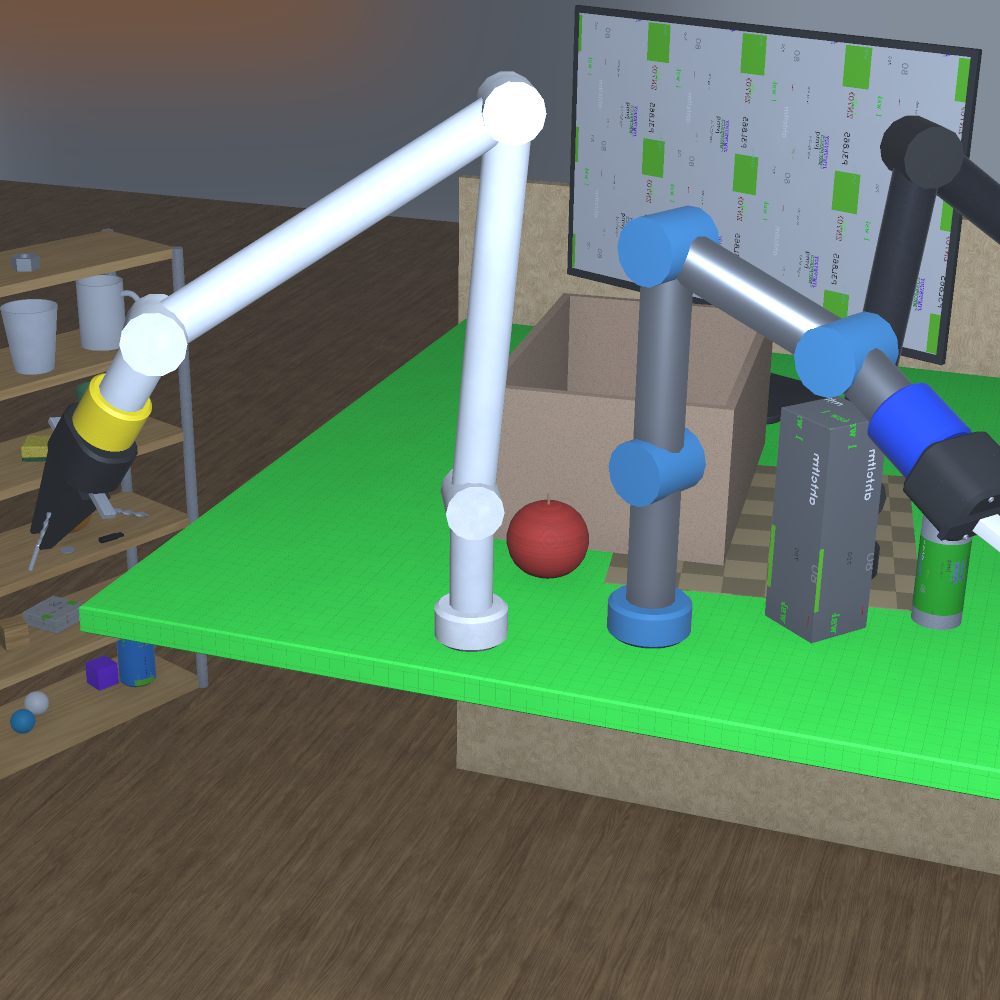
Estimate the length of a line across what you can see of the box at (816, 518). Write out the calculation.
True size ≈ 9.5 cm
Edge pixels: (773, 515), (876, 523)
Apparent size = √((876 - 773)² + (523 - 515)²) = 103 px
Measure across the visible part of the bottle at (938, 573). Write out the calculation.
True size ≈ 4.6 cm
Edge pixels: (916, 570), (966, 577)
Apparent size = √((966 - 916)² + (577 - 570)²) = 50 px
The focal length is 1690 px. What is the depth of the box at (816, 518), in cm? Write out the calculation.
Distance from the camera = focal length × true size / apparent size = 1690 × 9.5 / 103 = 155.9 cm
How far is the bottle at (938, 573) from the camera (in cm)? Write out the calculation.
Distance from the camera = focal length × true size / apparent size = 1690 × 4.6 / 50 = 155.5 cm
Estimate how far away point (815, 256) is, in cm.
212.2
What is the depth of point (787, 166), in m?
2.115
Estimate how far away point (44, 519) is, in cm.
149.8
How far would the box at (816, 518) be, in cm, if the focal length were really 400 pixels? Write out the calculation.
Distance from the camera = focal length × true size / apparent size = 400 × 9.5 / 103 = 36.9 cm
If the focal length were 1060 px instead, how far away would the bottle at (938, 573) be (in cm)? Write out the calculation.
Distance from the camera = focal length × true size / apparent size = 1060 × 4.6 / 50 = 97.5 cm
